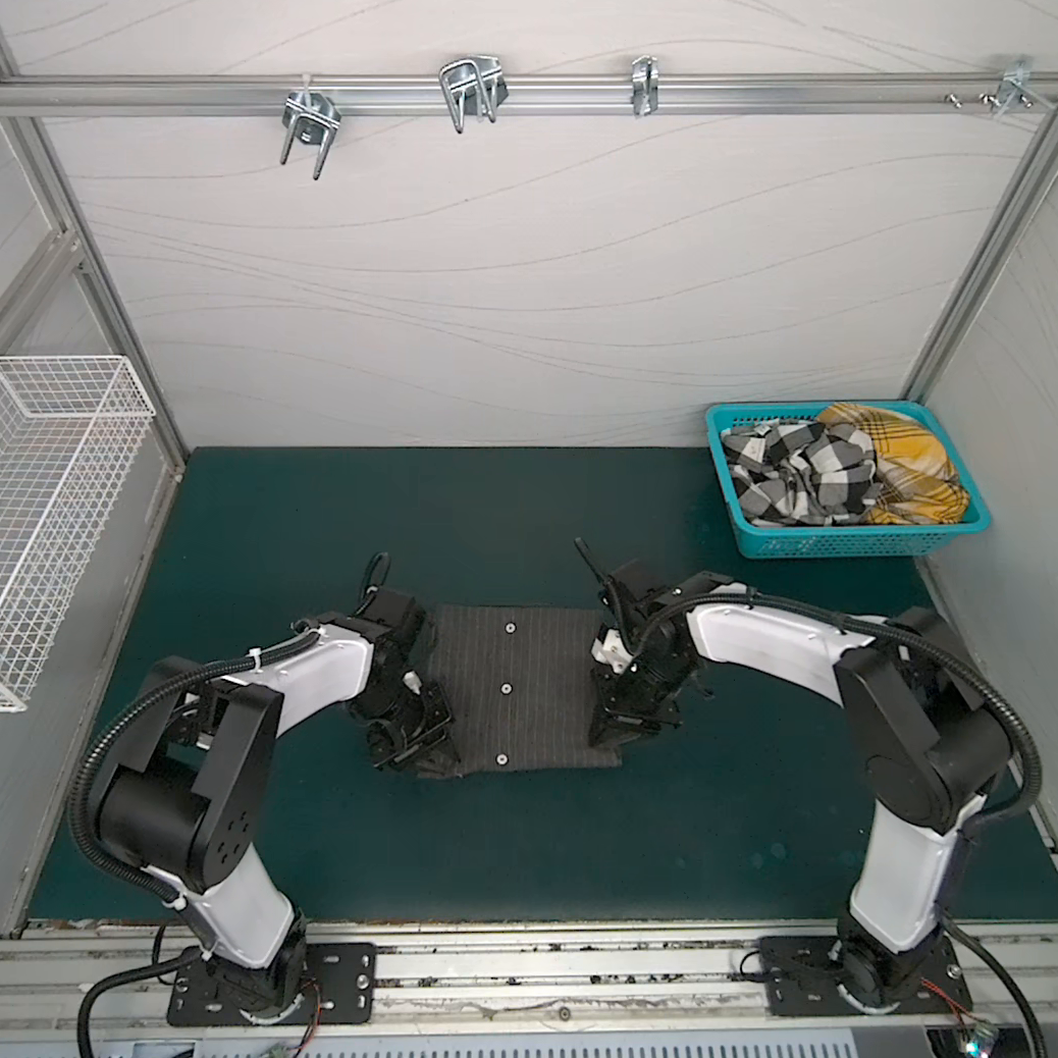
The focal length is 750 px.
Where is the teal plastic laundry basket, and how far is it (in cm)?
(895, 541), 105.9 cm
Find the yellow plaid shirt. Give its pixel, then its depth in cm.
(918, 484), 105.5 cm
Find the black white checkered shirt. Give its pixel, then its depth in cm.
(786, 470), 112.0 cm
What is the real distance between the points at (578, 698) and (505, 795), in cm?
14.5
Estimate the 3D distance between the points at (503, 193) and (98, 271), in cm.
55.0
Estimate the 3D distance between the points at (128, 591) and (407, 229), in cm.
67.6
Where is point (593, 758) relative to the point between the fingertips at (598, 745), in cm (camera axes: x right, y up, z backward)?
-1.0, -0.7, 2.8
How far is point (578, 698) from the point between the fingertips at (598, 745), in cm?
6.1
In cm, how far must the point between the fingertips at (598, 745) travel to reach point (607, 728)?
9.3
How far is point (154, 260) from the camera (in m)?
1.002
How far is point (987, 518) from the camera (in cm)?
103.6
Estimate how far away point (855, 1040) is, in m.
0.724
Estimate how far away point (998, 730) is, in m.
0.521
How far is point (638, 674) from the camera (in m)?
0.809
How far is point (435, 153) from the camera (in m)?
0.899
